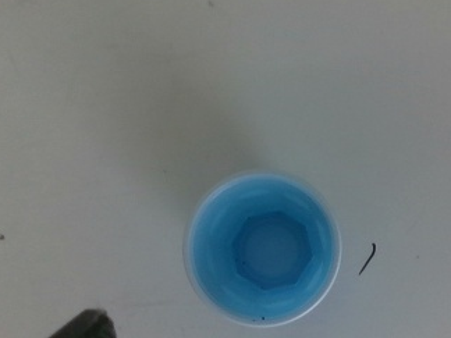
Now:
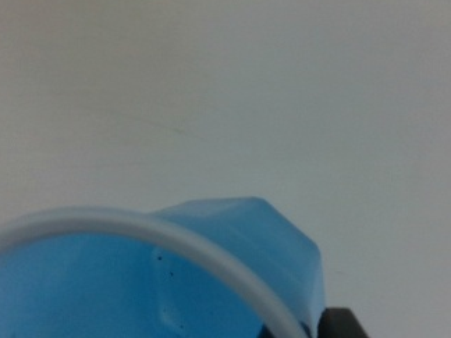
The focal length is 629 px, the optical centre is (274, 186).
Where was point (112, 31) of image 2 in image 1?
[109, 115]
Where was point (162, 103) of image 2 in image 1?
[140, 154]
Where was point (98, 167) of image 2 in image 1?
[102, 197]
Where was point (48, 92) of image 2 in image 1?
[71, 154]
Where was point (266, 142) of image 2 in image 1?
[204, 171]
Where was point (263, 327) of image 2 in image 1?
on the gripper
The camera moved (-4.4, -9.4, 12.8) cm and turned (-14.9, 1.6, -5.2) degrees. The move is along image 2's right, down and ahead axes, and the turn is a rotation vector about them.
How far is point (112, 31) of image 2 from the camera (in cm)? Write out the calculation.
Same point in image 1: (109, 115)
Lens distortion: small
Corrected for the turn = (109, 115) rotated by (14.9, -1.6, 5.2) degrees = (93, -78)
Parallax in y = -78 − 31 = -109 px
Pixels from centre = -78 − 186 = -264 px
Depth = (focal length × move down − pixels from centre × move ahead) ÷ parallax = (629 × (-9.4) − (-264) × 12.8) ÷ (-109) = (-5912.6 − (-3379.2)) ÷ (-109) = -2533.4 ÷ (-109) = 23.2 cm
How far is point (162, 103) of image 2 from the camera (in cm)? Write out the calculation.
Same point in image 1: (140, 154)
Lens distortion: small
Corrected for the turn = (140, 154) rotated by (14.9, -1.6, 5.2) degrees = (125, -31)
Parallax in y = -31 − 103 = -134 px
Pixels from centre = -31 − 186 = -217 px
Depth = (focal length × move down − pixels from centre × move ahead) ÷ parallax = (629 × (-9.4) − (-217) × 12.8) ÷ (-134) = (-5912.6 − (-2777.6)) ÷ (-134) = -3135 ÷ (-134) = 23.4 cm
